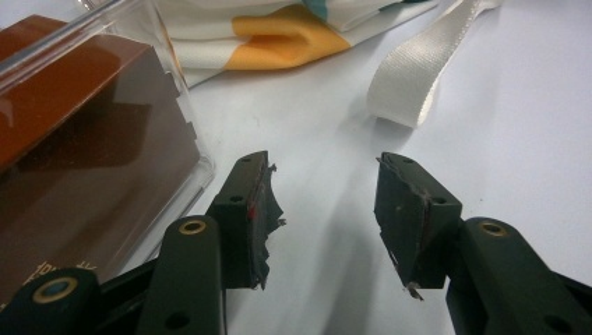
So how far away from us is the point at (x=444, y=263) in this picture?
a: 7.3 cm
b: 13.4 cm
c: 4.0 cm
a: 7.3 cm
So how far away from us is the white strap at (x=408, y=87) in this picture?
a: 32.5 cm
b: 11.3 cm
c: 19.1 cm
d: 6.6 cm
b: 11.3 cm
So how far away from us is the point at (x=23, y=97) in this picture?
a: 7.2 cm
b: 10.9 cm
a: 7.2 cm
